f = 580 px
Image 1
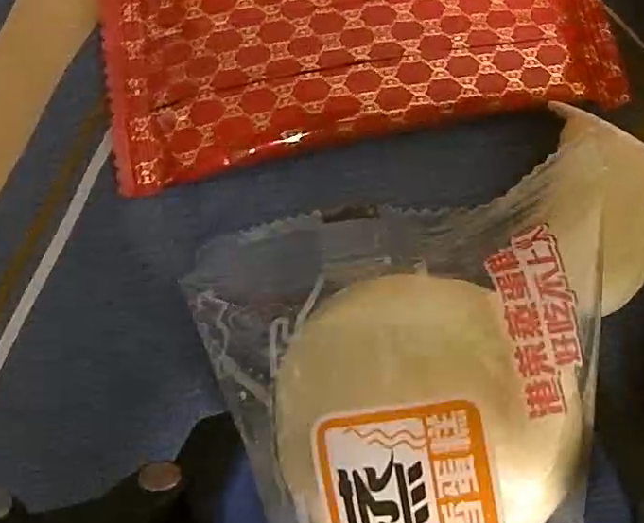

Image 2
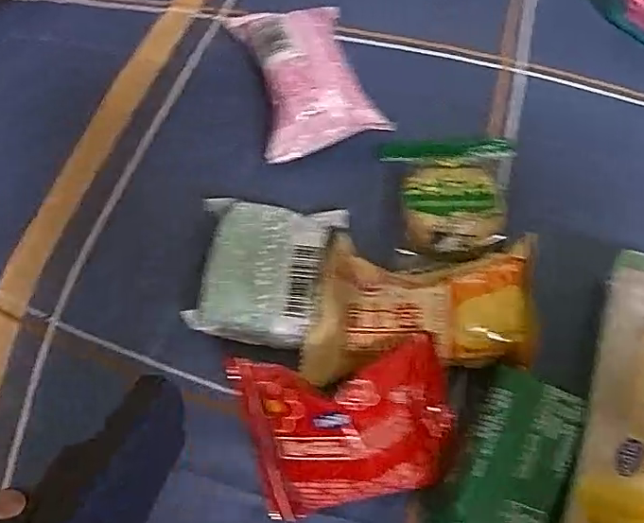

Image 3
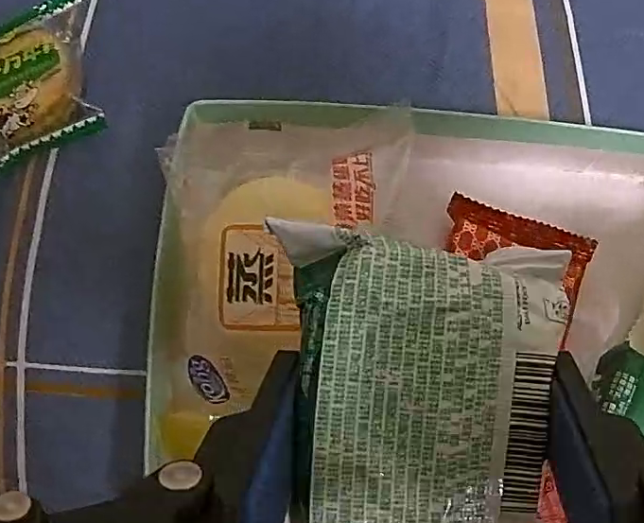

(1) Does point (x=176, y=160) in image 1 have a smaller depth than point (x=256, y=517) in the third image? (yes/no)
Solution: No
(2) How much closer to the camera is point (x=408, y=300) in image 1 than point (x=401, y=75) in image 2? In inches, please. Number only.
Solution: 9.5
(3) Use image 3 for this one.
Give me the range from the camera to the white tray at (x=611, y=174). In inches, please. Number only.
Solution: 9.1
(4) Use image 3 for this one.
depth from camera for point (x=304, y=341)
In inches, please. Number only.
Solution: 4.3
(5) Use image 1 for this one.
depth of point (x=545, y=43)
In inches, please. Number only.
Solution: 4.8
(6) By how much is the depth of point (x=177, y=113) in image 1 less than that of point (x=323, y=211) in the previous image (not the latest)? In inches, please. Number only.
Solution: 7.0
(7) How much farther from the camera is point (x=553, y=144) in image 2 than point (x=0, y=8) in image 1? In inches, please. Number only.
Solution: 7.3
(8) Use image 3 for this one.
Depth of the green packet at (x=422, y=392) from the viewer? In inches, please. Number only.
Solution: 4.1
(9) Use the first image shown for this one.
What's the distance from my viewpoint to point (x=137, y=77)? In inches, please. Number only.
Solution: 4.6
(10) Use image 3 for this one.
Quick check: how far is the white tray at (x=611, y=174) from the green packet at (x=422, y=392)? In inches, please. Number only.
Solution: 7.0
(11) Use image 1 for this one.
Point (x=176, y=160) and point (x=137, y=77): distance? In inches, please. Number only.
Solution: 0.8
